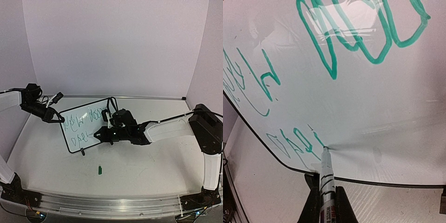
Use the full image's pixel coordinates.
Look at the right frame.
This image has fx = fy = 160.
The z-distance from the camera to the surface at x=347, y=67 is 0.08 m.
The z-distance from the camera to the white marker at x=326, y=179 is 0.10 m.
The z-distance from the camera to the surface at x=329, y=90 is 0.10 m.
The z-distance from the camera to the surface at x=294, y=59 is 0.09 m.
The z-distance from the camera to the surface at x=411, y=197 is 0.14 m.
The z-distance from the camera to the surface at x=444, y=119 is 0.08 m.
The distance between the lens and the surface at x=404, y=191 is 0.15 m.
